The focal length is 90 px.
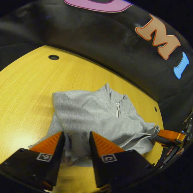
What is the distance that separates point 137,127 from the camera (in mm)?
291

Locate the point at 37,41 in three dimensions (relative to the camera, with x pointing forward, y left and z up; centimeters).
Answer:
(29.7, 30.5, 35.6)

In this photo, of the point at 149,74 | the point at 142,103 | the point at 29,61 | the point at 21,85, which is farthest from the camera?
the point at 142,103

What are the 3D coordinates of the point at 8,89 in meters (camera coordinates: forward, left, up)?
(0.149, 0.253, 0.025)

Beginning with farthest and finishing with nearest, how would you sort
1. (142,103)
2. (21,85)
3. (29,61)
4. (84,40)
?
(142,103), (84,40), (29,61), (21,85)

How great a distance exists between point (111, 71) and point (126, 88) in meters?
0.145

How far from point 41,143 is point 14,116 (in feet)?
0.443

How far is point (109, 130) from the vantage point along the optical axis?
0.223 m

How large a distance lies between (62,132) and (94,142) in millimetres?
62

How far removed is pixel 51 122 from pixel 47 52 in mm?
387

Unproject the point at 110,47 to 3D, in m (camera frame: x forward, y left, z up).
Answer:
(0.316, -0.072, 0.237)

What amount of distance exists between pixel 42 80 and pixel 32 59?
160 millimetres

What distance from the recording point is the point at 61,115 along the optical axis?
179 millimetres

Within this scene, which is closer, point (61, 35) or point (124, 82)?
point (61, 35)

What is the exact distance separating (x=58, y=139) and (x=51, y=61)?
0.354 metres

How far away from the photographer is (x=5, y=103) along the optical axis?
127 mm

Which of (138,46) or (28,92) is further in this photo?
(138,46)

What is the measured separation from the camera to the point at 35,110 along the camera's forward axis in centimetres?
17.2

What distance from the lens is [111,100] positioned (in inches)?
11.98

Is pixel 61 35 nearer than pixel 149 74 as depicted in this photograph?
Yes

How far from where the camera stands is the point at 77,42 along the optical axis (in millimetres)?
317

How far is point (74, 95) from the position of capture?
0.248 metres

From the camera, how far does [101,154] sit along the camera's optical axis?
0.249 ft
